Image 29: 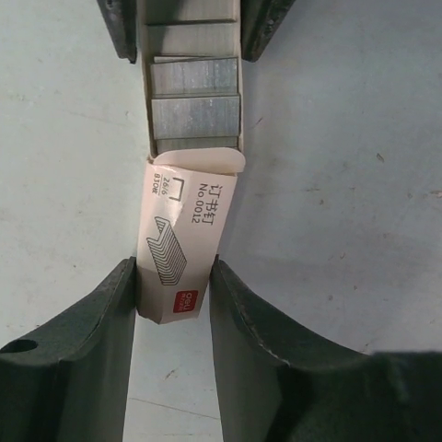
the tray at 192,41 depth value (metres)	0.115
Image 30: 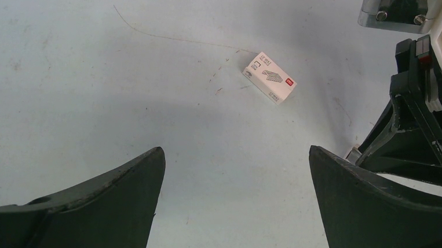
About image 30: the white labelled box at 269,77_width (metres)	0.033
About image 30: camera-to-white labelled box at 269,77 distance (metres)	0.268
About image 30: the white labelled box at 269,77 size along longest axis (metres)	0.053
